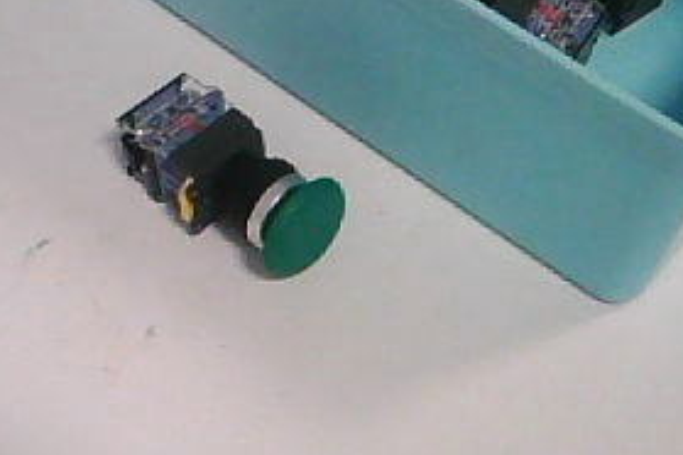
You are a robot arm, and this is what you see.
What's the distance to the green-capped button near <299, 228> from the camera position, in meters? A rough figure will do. roughly 0.40 m
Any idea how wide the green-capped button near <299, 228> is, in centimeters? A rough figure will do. roughly 4 cm
